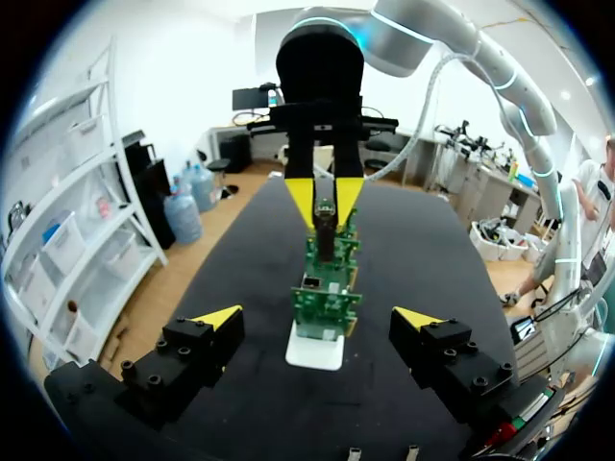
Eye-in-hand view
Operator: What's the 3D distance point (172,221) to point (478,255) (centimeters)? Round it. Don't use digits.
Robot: one hundred eighty-seven centimetres
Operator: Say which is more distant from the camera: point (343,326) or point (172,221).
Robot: point (172,221)
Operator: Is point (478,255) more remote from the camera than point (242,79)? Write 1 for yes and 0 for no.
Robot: 0
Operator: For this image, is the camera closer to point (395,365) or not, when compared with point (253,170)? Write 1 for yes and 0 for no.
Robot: 1
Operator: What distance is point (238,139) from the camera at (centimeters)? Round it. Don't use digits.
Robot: two hundred forty-eight centimetres
